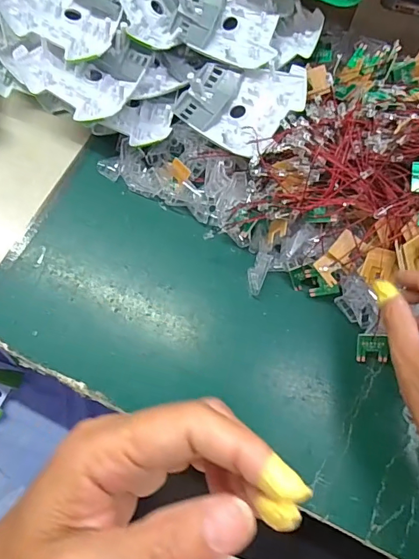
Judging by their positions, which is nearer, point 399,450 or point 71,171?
point 399,450

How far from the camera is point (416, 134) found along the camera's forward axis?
0.337m

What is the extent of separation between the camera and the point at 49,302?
390 mm

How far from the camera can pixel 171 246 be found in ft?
1.342

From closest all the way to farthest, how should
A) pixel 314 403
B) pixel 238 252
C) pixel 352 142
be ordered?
1. pixel 352 142
2. pixel 314 403
3. pixel 238 252

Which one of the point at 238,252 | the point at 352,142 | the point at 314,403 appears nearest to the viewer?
the point at 352,142

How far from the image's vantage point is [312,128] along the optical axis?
0.352 meters

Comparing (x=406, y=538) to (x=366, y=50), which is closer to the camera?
(x=406, y=538)

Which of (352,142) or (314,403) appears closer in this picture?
(352,142)

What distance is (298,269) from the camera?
384 mm

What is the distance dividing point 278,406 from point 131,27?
373 millimetres

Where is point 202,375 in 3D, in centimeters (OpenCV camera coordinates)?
(-0.6, 8.3, 37.5)

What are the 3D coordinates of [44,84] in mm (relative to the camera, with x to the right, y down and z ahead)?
(-146, -173, 376)

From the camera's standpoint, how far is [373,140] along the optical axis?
1.106ft

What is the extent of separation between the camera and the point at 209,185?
15.61 inches

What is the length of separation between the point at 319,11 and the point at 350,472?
41.0 cm

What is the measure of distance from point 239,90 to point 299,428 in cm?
31.3

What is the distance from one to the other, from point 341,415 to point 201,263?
0.587 feet

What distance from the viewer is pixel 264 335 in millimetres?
384

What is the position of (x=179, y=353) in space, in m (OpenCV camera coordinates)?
(-0.026, 0.064, 0.381)

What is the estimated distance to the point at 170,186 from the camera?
0.414 meters

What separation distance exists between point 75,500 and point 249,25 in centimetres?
43.2

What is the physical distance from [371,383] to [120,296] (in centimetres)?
23.2
